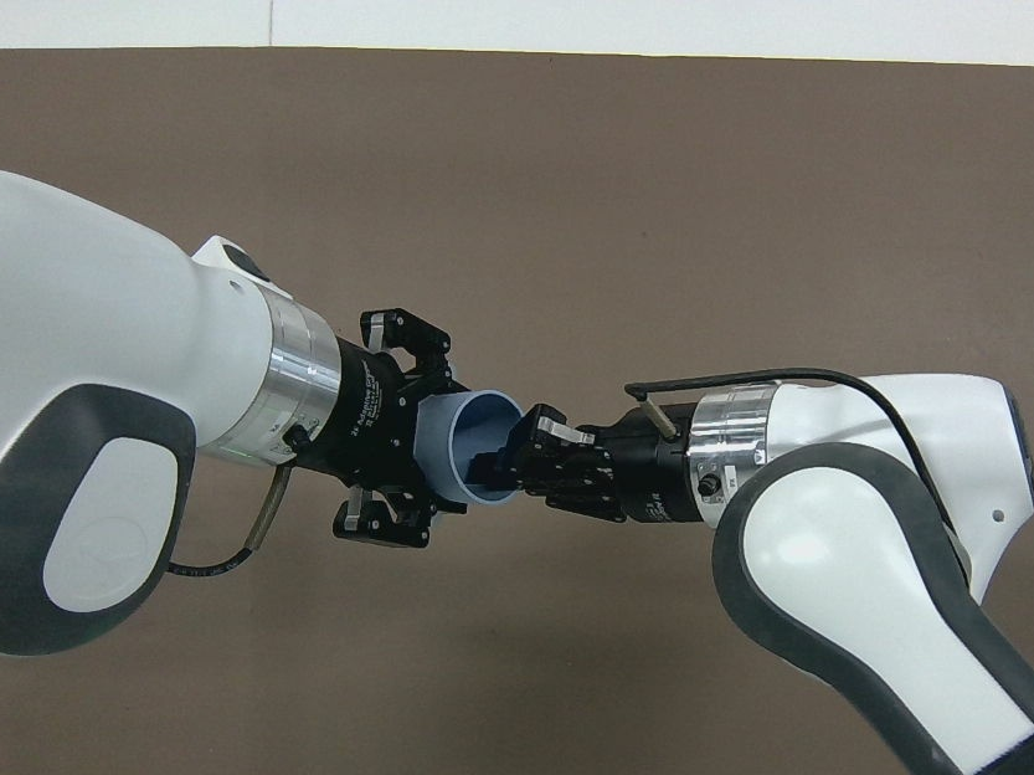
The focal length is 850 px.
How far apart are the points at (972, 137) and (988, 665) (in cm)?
73.1
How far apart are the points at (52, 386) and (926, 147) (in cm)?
82.5
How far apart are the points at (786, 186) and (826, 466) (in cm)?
59.7
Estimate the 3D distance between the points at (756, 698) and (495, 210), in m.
0.56
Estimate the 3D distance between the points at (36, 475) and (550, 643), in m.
0.58
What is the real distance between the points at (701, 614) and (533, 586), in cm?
17.0
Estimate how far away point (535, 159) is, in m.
0.88
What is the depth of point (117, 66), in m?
0.89
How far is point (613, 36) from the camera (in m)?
0.89
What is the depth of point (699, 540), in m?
0.84
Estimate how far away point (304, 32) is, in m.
0.89
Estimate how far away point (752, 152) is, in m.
0.88
